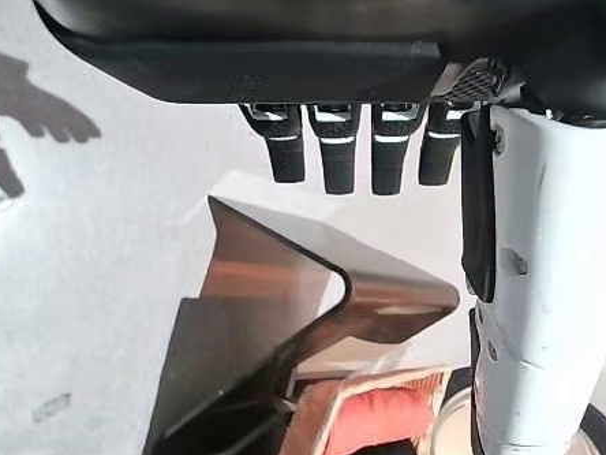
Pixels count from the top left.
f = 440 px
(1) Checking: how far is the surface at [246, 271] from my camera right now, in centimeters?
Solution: Approximately 73.2 centimeters.
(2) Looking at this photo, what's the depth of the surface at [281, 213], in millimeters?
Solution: Approximately 755 millimeters.
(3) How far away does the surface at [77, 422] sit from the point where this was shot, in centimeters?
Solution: Approximately 60.0 centimeters.
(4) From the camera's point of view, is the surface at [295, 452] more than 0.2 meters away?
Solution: Yes.
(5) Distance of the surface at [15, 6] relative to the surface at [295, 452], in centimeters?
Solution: Approximately 54.1 centimeters.
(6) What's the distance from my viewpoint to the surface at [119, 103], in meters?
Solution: Approximately 0.584 meters.
